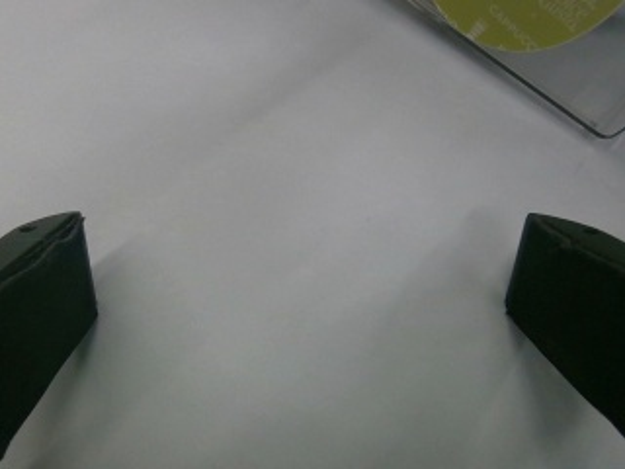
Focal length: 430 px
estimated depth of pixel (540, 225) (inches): 3.2
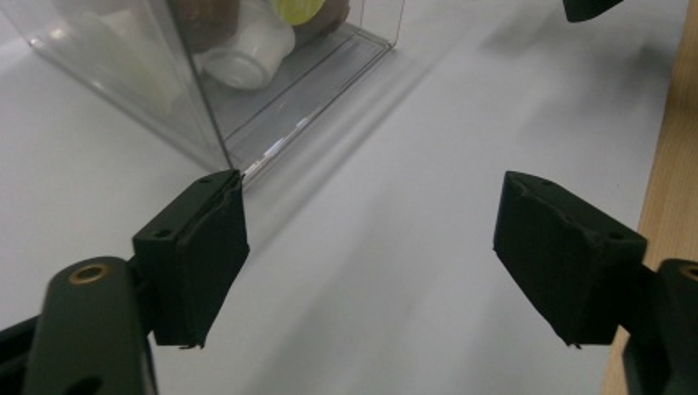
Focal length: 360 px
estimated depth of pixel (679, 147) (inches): 9.4
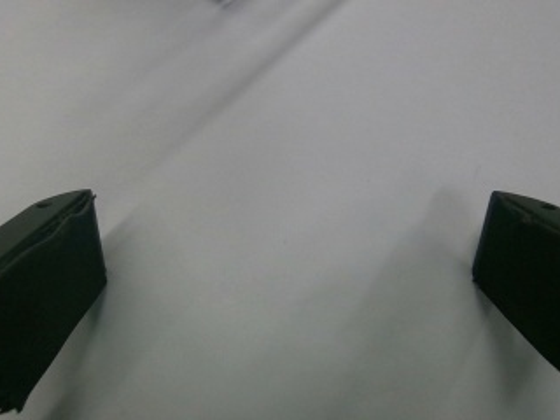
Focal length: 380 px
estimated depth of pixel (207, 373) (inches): 3.4
